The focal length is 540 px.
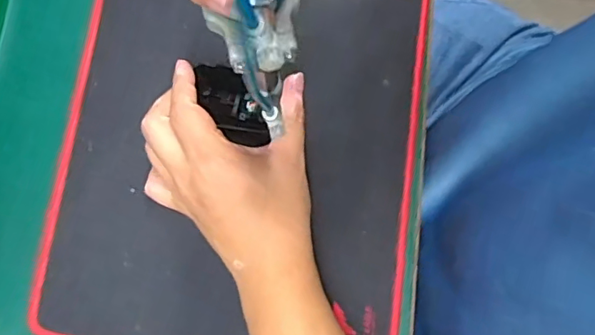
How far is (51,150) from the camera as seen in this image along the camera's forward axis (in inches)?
16.18

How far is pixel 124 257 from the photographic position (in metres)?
0.398

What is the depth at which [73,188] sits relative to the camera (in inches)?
15.76

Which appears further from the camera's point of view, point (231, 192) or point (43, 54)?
point (43, 54)

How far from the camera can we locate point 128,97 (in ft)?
1.372

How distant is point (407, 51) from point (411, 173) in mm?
97

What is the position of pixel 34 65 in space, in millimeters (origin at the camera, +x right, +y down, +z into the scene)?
(-213, -83, 419)

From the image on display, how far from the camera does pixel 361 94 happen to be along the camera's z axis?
422mm

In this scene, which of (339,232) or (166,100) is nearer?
(166,100)

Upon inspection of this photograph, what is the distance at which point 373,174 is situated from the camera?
0.422 m

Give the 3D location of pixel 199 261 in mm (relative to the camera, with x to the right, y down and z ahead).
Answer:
(-75, 71, 409)

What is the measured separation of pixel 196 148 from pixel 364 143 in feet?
0.475

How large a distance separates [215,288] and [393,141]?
179 millimetres

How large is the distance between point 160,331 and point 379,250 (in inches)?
6.78

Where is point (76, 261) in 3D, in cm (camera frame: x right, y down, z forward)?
(-16.3, 6.9, 39.1)

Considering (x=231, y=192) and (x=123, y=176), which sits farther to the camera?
(x=123, y=176)

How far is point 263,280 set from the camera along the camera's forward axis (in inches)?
13.65

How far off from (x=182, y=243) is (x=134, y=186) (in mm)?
57

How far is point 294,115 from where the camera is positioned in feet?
1.218

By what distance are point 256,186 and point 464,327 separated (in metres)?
0.163

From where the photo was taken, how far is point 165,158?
0.357 metres
